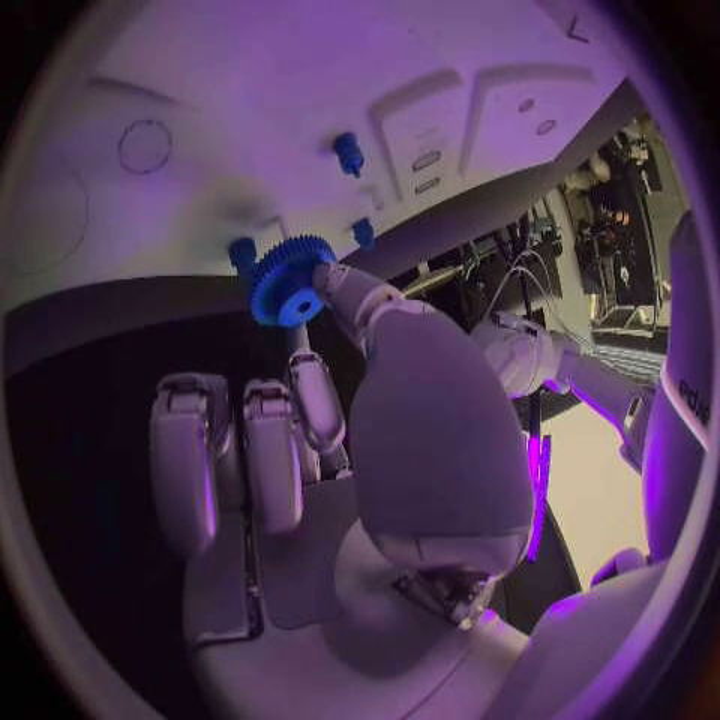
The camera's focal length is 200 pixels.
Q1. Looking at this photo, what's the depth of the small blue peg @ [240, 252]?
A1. About 13.1 centimeters

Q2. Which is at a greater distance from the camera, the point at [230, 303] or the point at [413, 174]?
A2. The point at [230, 303]

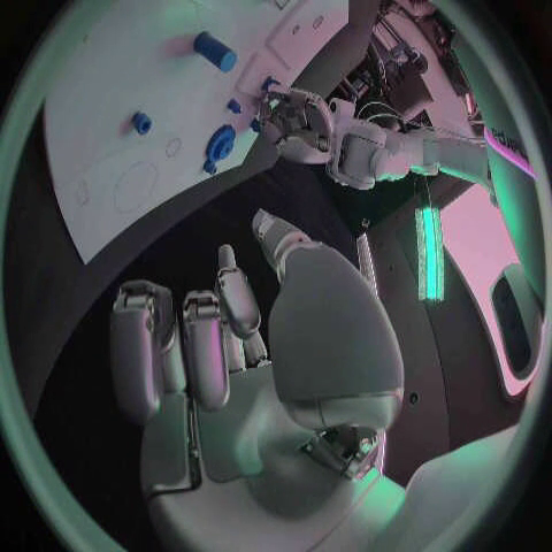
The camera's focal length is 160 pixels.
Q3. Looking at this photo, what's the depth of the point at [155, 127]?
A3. About 10.3 centimeters

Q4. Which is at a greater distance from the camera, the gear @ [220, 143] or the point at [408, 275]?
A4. The point at [408, 275]

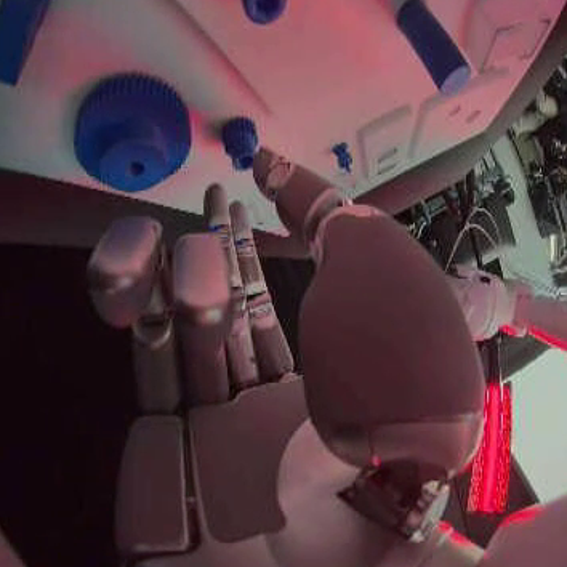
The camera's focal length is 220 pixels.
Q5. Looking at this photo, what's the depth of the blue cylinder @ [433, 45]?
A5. About 5.1 centimeters

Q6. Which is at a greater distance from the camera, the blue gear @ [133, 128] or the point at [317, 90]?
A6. The point at [317, 90]

